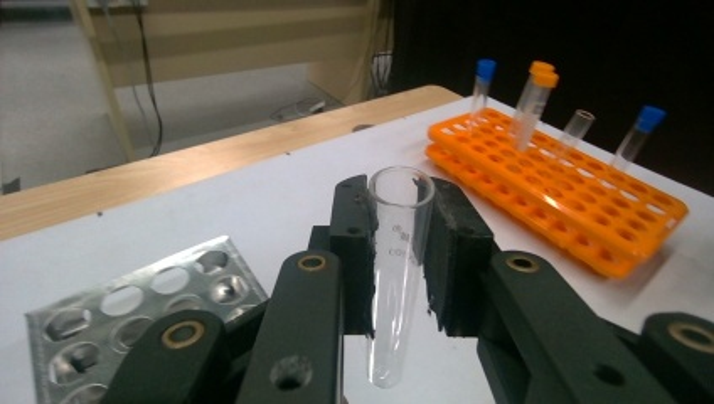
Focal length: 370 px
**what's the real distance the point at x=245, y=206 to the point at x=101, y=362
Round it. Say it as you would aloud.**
twenty-one centimetres

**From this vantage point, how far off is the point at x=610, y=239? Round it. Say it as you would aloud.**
thirty centimetres

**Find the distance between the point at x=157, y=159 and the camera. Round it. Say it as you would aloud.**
forty-four centimetres

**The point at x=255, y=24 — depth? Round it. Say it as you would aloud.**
one hundred forty-seven centimetres

